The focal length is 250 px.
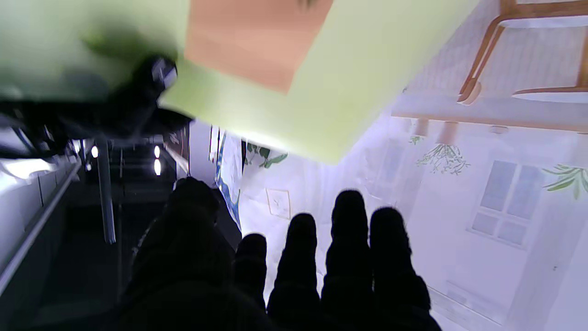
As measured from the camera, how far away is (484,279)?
0.479 meters

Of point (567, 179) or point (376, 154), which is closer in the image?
point (567, 179)

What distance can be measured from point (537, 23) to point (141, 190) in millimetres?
4974

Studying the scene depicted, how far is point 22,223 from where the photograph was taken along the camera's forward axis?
9.110ft

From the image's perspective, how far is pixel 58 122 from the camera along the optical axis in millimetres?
186

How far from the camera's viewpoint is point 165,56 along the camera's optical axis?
0.170 metres

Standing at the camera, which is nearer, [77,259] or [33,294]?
[33,294]

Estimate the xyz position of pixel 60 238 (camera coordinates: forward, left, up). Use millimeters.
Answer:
(3392, 3126, -854)

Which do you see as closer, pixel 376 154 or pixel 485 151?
pixel 485 151

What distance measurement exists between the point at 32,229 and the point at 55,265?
55.1cm

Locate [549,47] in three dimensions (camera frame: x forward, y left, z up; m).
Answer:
(0.420, -0.447, 0.220)

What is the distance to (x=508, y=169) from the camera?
474 mm

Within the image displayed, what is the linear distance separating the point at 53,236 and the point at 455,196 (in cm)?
445.2

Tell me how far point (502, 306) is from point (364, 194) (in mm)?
348

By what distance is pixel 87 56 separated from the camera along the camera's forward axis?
0.568 feet

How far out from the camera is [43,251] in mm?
2972

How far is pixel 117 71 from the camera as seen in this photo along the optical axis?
18.1 cm
